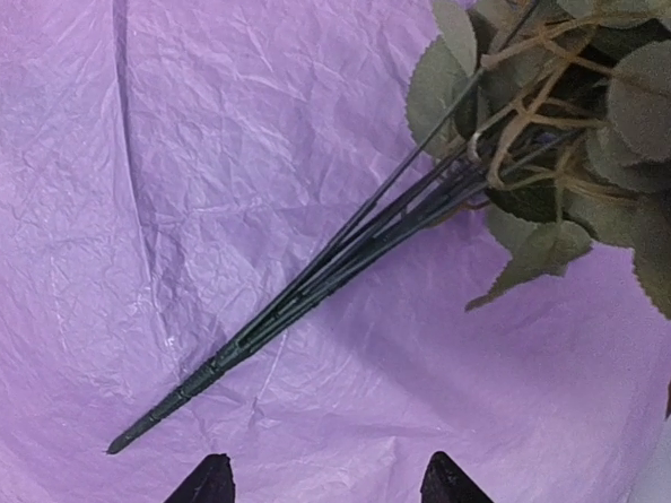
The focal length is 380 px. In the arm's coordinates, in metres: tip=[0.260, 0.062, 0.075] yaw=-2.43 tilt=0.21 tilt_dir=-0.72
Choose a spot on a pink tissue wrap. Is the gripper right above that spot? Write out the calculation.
Pink tissue wrap: at (160, 155)
Where the gripper would land: (331, 372)
Offset right in the picture ≈ -0.064 m
Offset up in the picture ≈ 0.090 m
Picture right, in the arm's axes = (cos(yaw), sin(yaw)) = (cos(-2.43), sin(-2.43)) = (-0.757, -0.653)
Picture up, in the arm's axes = (-sin(yaw), cos(yaw)) = (0.653, -0.757)
Move = offset right × picture right + offset up × picture up = -0.064 × (-0.757, -0.653) + 0.090 × (0.653, -0.757) = (0.107, -0.026) m
New position = tip + move = (0.260, 0.062) + (0.107, -0.026) = (0.367, 0.036) m
Length of the move = √(0.107² + (-0.026)²) = 0.110 m
Lined up (within 0.02 m)? 0.110 ≥ 0.02, so no
